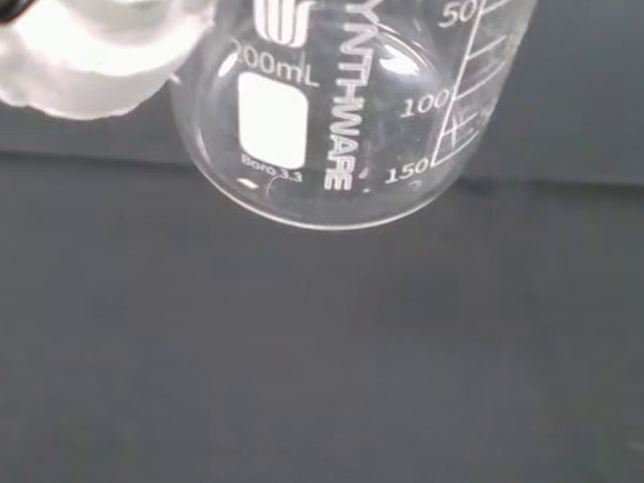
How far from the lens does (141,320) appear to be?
12.29 inches

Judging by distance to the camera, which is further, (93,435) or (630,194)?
(630,194)

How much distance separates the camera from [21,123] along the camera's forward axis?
396mm

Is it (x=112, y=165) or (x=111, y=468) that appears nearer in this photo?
(x=111, y=468)

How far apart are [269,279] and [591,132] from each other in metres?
0.227

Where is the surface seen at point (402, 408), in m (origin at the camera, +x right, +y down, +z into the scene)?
(0.030, 0.063, 0.297)

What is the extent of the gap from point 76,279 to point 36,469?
8.7cm

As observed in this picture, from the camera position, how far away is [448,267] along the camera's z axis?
358 millimetres

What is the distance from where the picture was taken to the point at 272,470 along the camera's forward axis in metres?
0.271

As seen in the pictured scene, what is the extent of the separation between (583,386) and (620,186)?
146 millimetres

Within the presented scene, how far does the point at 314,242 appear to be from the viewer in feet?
1.176

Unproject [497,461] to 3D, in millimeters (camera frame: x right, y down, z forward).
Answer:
(63, 79, 287)

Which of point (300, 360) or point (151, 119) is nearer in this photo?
point (300, 360)

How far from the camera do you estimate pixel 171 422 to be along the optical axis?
280 millimetres

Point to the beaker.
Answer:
(356, 67)

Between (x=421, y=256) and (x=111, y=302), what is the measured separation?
0.456 feet

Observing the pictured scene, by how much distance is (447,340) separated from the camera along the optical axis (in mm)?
326

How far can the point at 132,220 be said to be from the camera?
1.161ft
